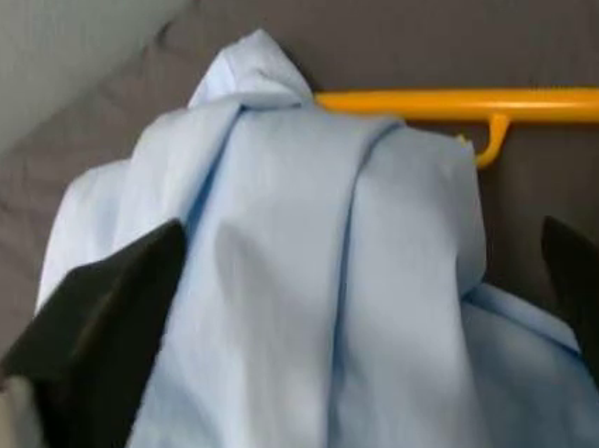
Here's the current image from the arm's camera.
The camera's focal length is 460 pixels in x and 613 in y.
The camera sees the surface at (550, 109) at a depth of 19.3 centimeters.
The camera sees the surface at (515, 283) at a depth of 19.0 centimeters.
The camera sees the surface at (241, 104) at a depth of 20.8 centimeters.
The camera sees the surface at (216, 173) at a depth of 19.9 centimeters.
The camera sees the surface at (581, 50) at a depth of 20.4 centimeters.
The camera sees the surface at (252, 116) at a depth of 20.3 centimeters.
